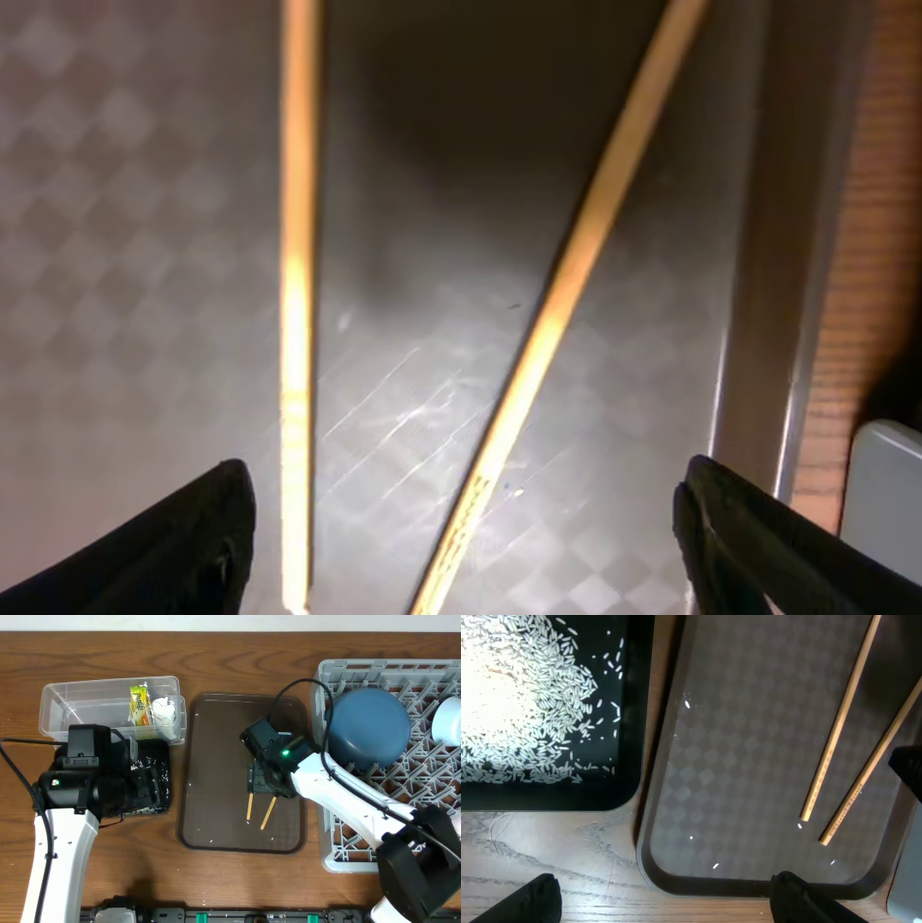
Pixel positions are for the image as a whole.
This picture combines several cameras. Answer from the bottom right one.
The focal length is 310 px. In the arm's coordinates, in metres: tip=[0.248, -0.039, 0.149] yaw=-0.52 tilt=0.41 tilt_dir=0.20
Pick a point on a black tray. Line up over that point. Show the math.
Black tray: pixel (631, 749)
Spot straight below the gripper: (601, 790)
Error right in the image: about 0.023 m
Error up in the image: about 0.030 m
Image right, in the arm's axes = (cos(yaw), sin(yaw)) = (cos(-0.52), sin(-0.52)) = (0.868, -0.497)
Image up, in the arm's axes = (-sin(yaw), cos(yaw)) = (0.497, 0.868)
Move = error right * image right + error up * image up = 0.023 * (0.868, -0.497) + 0.030 * (0.497, 0.868) = (0.035, 0.015) m
New position = tip + move = (0.248, -0.039) + (0.035, 0.015) = (0.283, -0.024) m
Length of the move = sqrt(0.035^2 + 0.015^2) = 0.038 m
Lined up before moving (within 0.02 m)? 0.038 >= 0.02, so no
